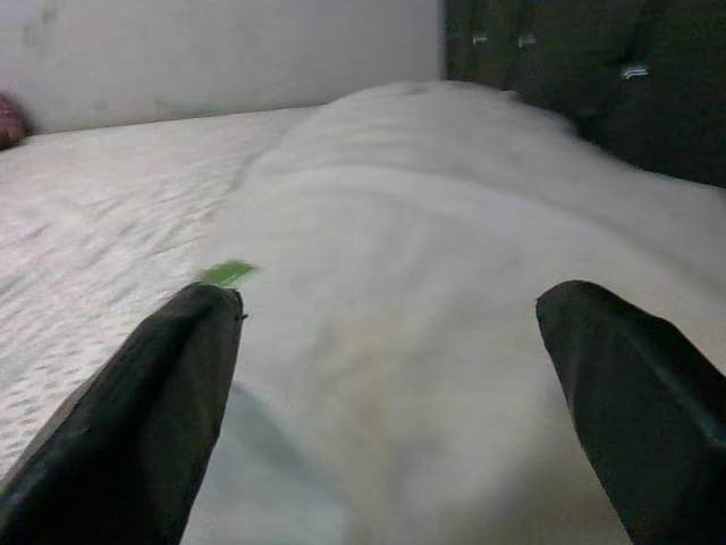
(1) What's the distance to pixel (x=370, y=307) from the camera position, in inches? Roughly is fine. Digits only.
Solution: 6
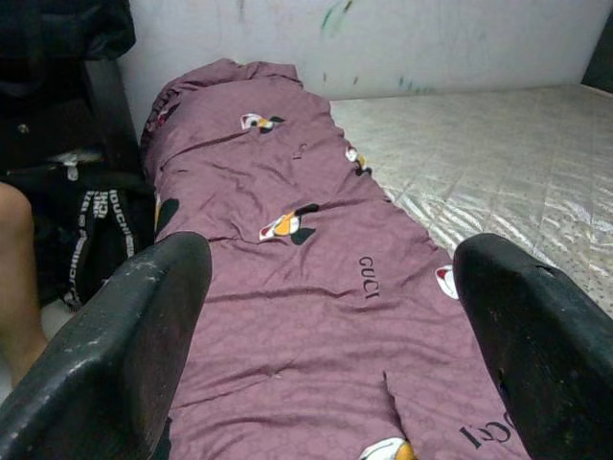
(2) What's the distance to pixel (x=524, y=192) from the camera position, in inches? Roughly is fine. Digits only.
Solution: 35
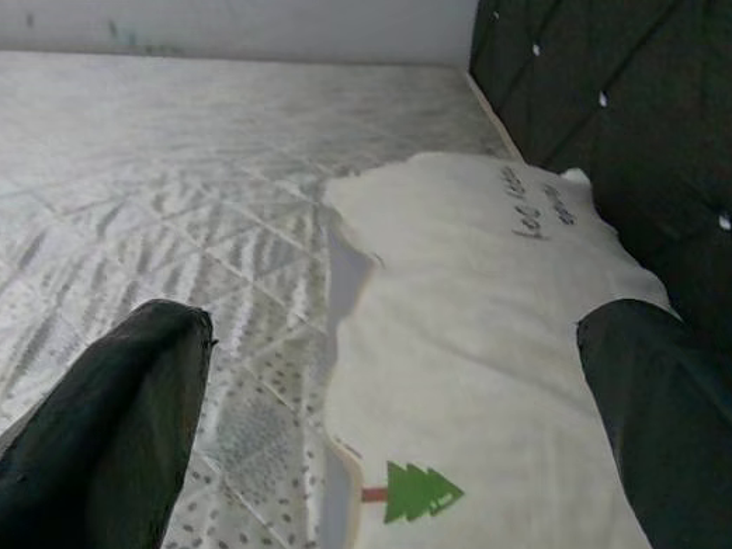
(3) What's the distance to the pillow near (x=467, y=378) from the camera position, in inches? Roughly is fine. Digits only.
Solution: 15
